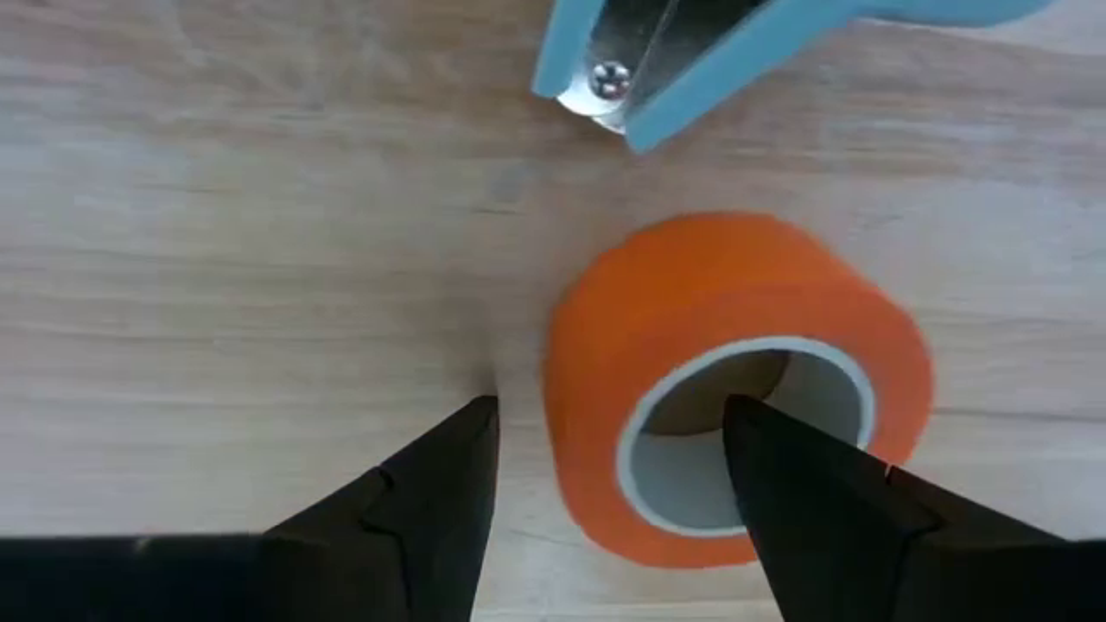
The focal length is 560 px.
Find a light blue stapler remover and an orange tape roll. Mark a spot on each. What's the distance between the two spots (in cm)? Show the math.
Light blue stapler remover: at (647, 59), depth ≈ 6.6 cm
Orange tape roll: at (719, 291), depth ≈ 7.4 cm
Difference in the image plane ≈ 2.9 cm
Depth difference = 7.4 - 6.6 = 0.8 cm
Total distance = √(difference in the image plane² + depth difference²) = √(2.9² + 0.8²) = 3.0 cm
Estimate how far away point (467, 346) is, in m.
0.099
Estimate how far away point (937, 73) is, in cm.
8.4
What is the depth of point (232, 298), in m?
0.089
